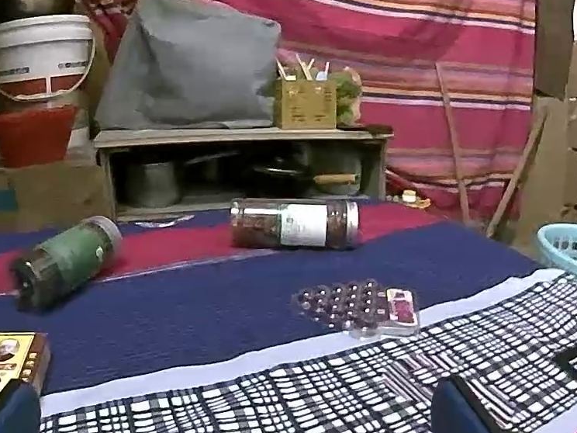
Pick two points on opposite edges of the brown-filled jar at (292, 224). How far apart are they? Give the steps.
Real span ~ 14.9 cm
Opposite edges: (230, 224), (358, 224)
Span in pixels = 358 - 230 = 128 px
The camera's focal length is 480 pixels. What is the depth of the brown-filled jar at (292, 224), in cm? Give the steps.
Depth = focal length * real span / span in pixels = 480 * 14.9 / 128 = 55.9 cm
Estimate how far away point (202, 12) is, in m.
1.158
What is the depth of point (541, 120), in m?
1.767
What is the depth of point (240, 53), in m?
1.164
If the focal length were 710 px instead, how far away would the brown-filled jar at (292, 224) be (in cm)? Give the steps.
Depth = focal length * real span / span in pixels = 710 * 14.9 / 128 = 82.6 cm
